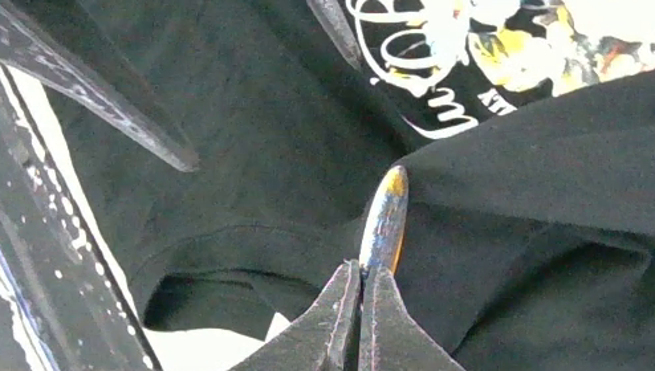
Tell me the distance from the viewpoint to the surface at 235,272. [centimeters] Just the number. 30.3
Tell me the distance from the viewpoint to the pale cursive lettering located at 413,73. [centimeters] Just the number. 28.4
Tell me the distance from the viewpoint to the surface at 138,60. [centimeters] Just the number. 33.7
Tell me the distance from the viewpoint to the surface at 326,145. [centimeters] Just the number. 29.7
Tell me the distance from the viewpoint to the surface at 259,56. [centimeters] Just the number. 31.0
Tell me the distance from the viewpoint to the surface at 476,256. [centimeters] Just the number. 22.5
Give the 3D distance separating the pale cursive lettering located at 413,73 and the surface at 235,272. [centimeters] Just the number. 13.6
Distance from camera to the surface at 64,358: does it exceed 60 cm? No.
